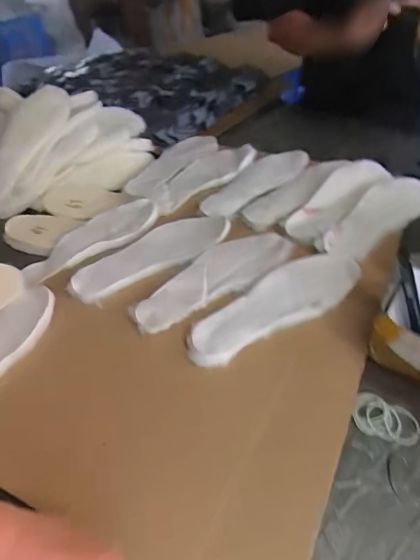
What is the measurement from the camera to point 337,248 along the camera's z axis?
64.9 centimetres

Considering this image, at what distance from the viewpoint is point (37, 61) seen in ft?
5.035

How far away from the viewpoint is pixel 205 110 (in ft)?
3.494

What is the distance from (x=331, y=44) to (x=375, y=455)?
812mm

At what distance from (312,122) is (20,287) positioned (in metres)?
0.837

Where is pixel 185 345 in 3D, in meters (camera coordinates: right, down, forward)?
(-0.033, 0.089, 0.546)

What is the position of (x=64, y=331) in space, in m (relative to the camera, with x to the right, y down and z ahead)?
(-0.205, 0.073, 0.565)

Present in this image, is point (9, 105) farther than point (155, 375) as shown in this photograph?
Yes

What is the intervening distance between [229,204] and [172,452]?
0.465m

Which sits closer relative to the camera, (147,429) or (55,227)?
(147,429)

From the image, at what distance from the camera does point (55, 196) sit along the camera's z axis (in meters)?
0.816

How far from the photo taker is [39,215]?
2.602ft

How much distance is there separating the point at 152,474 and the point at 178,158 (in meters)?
0.653

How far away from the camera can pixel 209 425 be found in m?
0.486

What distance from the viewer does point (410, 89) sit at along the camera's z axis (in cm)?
100.0

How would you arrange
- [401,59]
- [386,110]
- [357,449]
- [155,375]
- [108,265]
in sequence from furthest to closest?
[386,110]
[401,59]
[108,265]
[155,375]
[357,449]

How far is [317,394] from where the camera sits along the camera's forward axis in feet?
1.610

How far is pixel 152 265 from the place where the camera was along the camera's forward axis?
652 mm

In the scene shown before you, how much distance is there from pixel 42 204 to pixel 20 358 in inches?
15.65

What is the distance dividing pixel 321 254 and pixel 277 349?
193 mm

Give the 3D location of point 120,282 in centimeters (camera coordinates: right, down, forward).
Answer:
(-14.1, 0.4, 63.3)

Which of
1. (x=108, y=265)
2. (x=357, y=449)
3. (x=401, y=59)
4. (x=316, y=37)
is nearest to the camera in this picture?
(x=357, y=449)

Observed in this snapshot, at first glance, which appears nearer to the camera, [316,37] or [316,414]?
[316,414]
